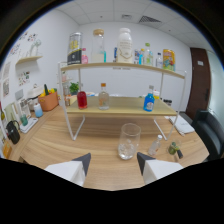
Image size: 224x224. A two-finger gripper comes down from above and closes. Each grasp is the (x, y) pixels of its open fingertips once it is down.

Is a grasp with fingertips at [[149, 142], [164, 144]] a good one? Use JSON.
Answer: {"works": true}

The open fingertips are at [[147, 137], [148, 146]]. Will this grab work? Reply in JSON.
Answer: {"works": false, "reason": "misses"}

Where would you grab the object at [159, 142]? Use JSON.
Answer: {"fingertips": [[148, 142], [164, 143]]}

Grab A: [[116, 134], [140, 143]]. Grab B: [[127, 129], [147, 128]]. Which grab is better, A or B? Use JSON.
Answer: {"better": "A", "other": "finger_hits_object"}

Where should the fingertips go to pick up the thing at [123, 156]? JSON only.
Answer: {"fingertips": [[117, 134], [142, 138]]}

